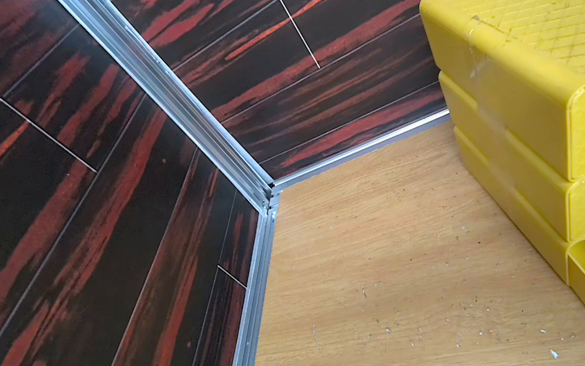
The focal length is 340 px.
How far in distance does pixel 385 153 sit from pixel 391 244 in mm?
173

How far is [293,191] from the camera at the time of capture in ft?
2.122

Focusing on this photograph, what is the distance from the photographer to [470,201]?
42.4 cm

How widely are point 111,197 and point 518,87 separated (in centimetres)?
45.0

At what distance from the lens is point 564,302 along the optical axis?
0.989 ft

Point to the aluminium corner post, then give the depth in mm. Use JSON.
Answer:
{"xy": [186, 95], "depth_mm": 586}

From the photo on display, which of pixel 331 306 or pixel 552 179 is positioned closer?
pixel 552 179

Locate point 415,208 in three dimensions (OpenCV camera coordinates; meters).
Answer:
(0.175, 0.036, 0.467)

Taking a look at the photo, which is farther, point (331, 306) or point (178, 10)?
point (178, 10)

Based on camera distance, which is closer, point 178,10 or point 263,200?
point 178,10

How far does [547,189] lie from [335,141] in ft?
1.338

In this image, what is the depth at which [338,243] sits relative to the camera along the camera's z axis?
1.665ft

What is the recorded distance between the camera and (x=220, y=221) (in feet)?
2.001

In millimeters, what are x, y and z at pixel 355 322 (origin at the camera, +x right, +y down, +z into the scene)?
(81, 168, 411)

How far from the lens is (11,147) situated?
37.8cm

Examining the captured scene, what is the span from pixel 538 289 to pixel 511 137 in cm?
16.2

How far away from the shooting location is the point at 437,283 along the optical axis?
15.11 inches

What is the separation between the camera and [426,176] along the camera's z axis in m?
0.490
